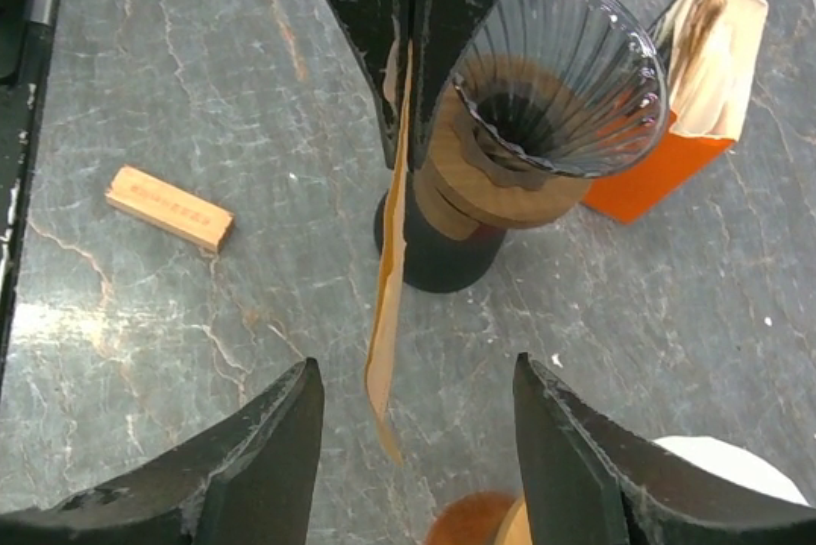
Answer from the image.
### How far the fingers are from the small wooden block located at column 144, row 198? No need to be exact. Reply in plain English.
Distance from the fingertips to the small wooden block located at column 144, row 198: 32 centimeters.

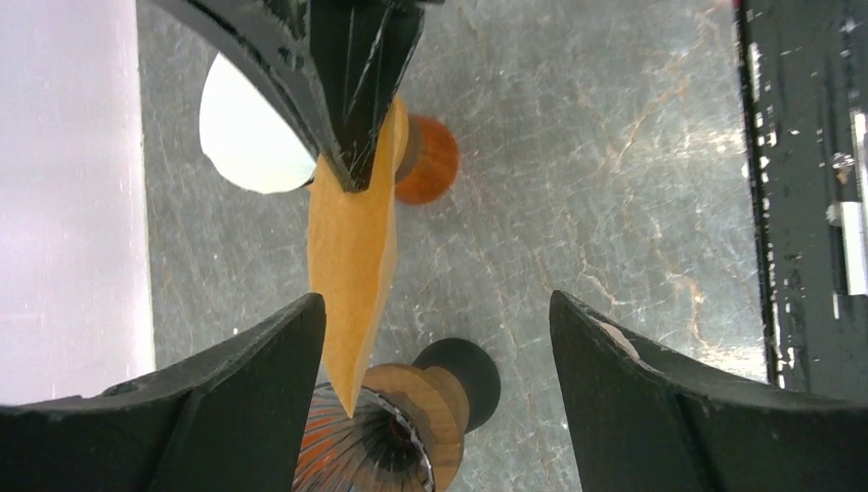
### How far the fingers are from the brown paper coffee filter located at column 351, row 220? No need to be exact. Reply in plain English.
Distance from the fingertips to the brown paper coffee filter located at column 351, row 220: 6 centimeters.

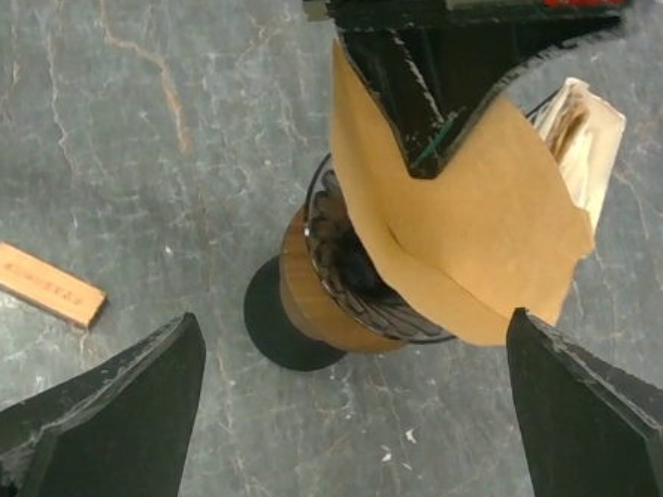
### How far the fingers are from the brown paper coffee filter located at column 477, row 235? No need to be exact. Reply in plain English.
Distance from the fingertips to the brown paper coffee filter located at column 477, row 235: 11 centimeters.

